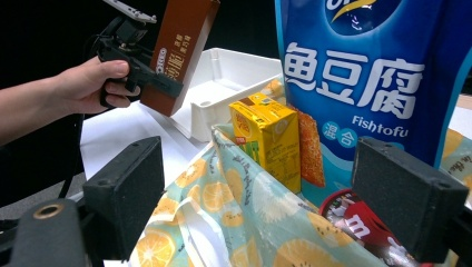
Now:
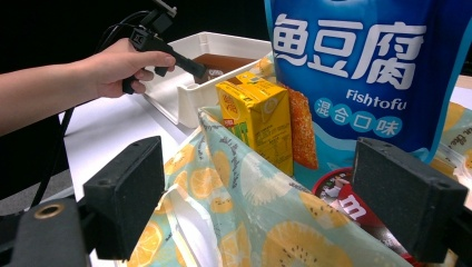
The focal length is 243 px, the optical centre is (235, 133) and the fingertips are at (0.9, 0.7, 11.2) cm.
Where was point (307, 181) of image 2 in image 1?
[315, 198]
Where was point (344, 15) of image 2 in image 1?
[351, 48]
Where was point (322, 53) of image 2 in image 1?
[330, 81]
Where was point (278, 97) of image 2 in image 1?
[288, 119]
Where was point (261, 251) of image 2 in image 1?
[271, 266]
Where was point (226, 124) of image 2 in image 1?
[238, 141]
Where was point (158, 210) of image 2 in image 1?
[171, 221]
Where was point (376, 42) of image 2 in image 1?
[380, 75]
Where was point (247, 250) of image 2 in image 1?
[258, 264]
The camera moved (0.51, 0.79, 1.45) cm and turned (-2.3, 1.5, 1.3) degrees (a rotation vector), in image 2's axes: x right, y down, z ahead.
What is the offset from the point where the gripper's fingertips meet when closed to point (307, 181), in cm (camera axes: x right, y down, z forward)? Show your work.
Match in image 1: (315, 198)
Lens distortion: small
Without the rotation = (315, 198) rotated by (2.3, -1.5, -1.3) degrees = (309, 185)
Parallax in y = 185 - 181 = 4 px, too small to triangulate
Depth by eye ~ 23.8 cm
Right of the camera = (x - centre x) * depth / focal length = (307 - 235) * 23.8 / 243 = 7.1 cm
Down from the camera = (y - centre y) * depth / focal length = (181 - 133) * 23.8 / 243 = 4.7 cm
From the fingertips = (right, down, depth) - fingertips = (7.1, 4.7, 23.8) - (0.9, 0.7, 11.2) = (6.2, 4.0, 12.6) cm
Between the fingers? no
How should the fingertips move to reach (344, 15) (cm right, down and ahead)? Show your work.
Match in image 1: (351, 48)
Lens distortion: small
Without the rotation = (351, 48) rotated by (2.3, -1.5, -1.3) degrees = (343, 35)
Parallax in y = 35 - 15 = 20 px
Pixels from centre = 35 - 133 = -98 px
Depth = (focal length * move down - pixels from centre * move ahead) / parallax = (243 * 0.79 - (-98) * 1.45) / 20 = (191.97 - (-142.1)) / 20 = 334.07 / 20 = 16.7 cm
Right of the camera = (x - centre x) * depth / focal length = (344 - 235) * 16.7 / 243 = 7.5 cm
Down from the camera = (y - centre y) * depth / focal length = (15 - 133) * 16.7 / 243 = -8.1 cm
From the fingertips = (right, down, depth) - fingertips = (7.5, -8.1, 16.7) - (0.9, 0.7, 11.2) = (6.6, -8.8, 5.5) cm
Between the fingers? no
